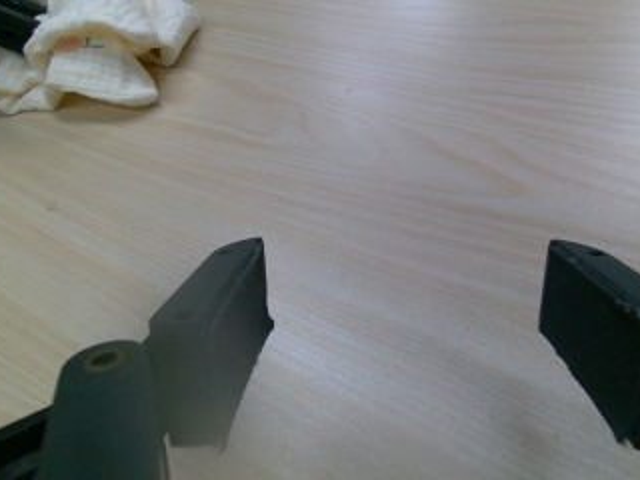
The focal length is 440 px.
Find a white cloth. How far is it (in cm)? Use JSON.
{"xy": [91, 43], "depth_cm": 25.1}
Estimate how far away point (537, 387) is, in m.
0.131
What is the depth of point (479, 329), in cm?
14.5
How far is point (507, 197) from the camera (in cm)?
17.6
